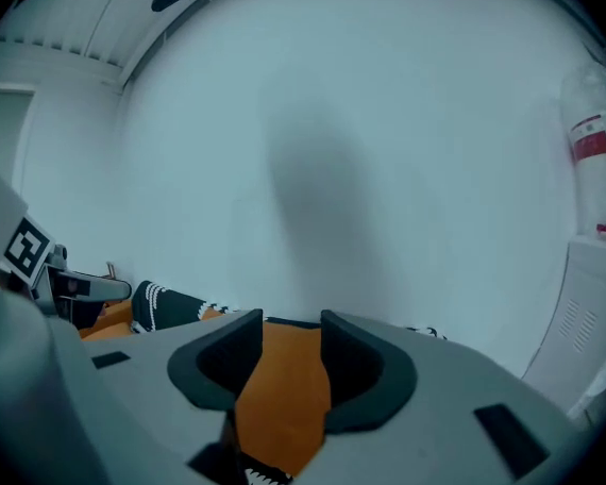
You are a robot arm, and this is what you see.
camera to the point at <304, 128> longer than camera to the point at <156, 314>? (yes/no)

no

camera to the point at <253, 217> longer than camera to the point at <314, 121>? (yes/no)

yes

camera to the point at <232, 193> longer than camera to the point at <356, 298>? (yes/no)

yes

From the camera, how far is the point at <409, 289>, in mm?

roughly 345mm

